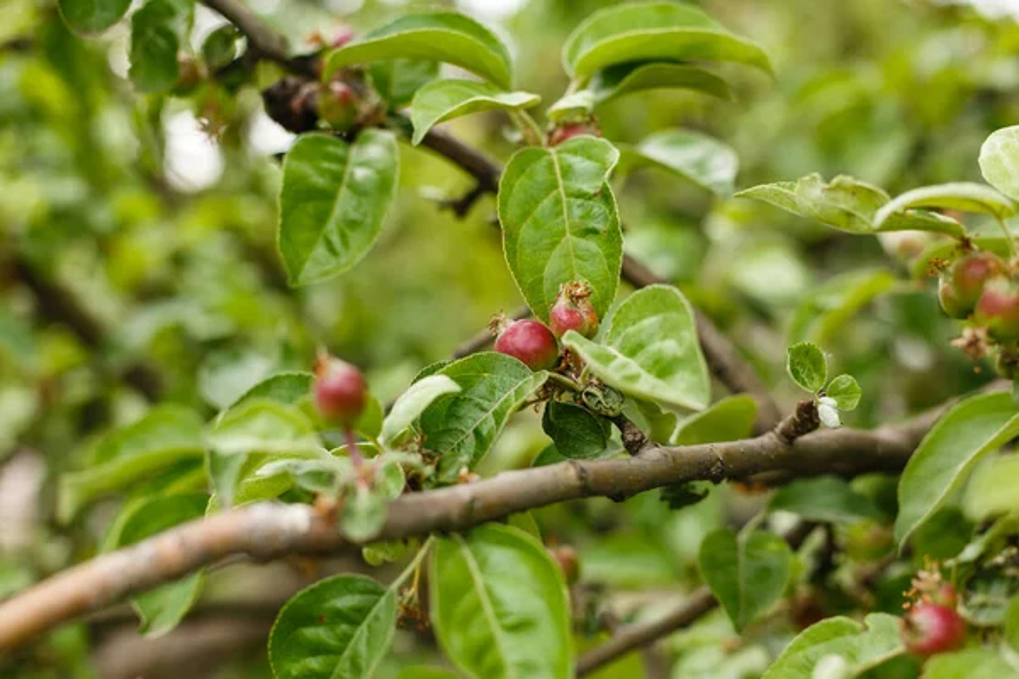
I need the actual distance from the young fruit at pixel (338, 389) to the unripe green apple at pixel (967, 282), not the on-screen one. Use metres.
0.151 metres
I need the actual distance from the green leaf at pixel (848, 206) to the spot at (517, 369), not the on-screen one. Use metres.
0.089 metres
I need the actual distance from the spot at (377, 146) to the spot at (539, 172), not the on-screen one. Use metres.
0.056 metres
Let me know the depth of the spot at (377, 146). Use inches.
16.4 inches
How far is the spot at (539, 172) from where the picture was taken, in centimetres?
38.6 centimetres
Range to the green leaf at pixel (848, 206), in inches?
13.9 inches
